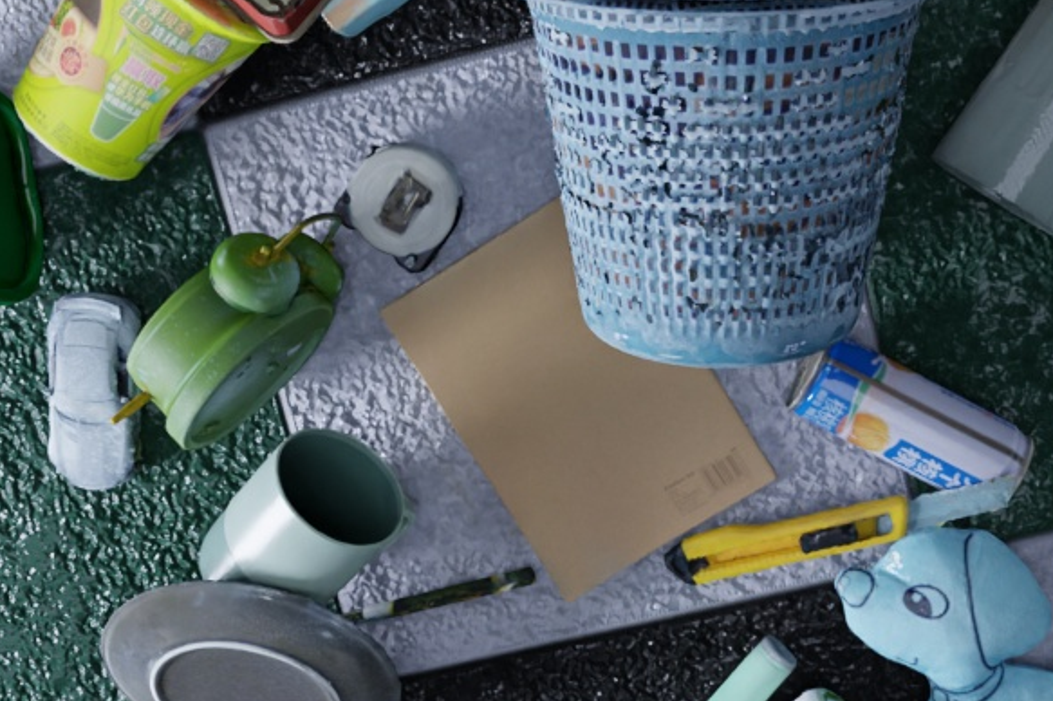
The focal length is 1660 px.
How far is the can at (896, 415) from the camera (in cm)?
94.9
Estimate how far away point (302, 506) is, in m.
0.925
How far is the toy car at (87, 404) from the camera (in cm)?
98.5
